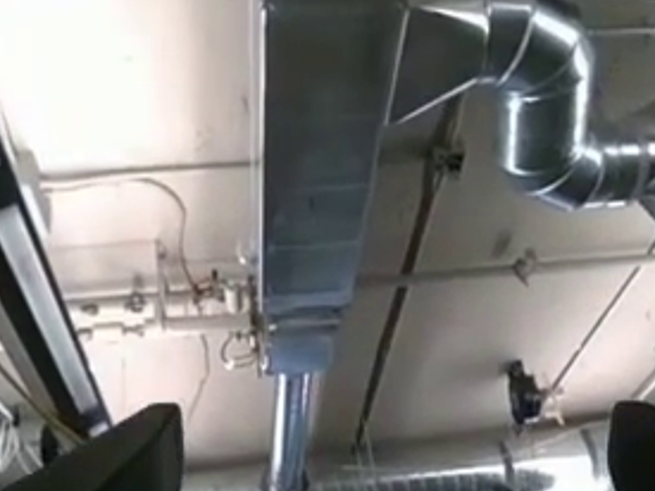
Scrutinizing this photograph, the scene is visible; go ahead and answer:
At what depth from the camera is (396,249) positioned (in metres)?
3.032

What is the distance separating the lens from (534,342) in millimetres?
3675

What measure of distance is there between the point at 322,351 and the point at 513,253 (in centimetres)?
89.8

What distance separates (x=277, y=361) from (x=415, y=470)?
5.294 feet

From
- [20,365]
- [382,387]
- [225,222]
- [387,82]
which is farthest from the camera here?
[382,387]

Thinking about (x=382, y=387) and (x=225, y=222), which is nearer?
(x=225, y=222)

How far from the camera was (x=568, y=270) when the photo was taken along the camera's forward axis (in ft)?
10.724

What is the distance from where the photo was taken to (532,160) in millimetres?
2204

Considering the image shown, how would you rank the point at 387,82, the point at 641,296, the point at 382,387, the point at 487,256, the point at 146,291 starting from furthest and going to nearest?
1. the point at 382,387
2. the point at 641,296
3. the point at 487,256
4. the point at 146,291
5. the point at 387,82

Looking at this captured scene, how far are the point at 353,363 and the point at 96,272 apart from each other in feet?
4.405

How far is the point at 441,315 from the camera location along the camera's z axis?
133.98 inches

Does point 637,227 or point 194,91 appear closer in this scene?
point 194,91

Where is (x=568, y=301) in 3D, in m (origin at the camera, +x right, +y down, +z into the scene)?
(1.080, 0.254, 3.442)

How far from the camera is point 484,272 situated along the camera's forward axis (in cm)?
320.3

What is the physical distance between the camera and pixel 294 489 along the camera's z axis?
3.952m

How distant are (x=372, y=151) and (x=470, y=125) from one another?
0.644 meters

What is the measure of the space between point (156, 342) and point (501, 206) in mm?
1475

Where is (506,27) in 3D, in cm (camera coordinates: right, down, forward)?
(42.8, -51.8, 187.5)

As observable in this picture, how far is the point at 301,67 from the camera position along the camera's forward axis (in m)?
1.814

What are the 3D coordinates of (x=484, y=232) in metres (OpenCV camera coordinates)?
(0.614, -0.048, 3.018)

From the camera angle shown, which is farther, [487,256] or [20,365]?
[487,256]

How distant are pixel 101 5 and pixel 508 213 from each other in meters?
1.669

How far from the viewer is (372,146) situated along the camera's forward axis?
2.050 meters
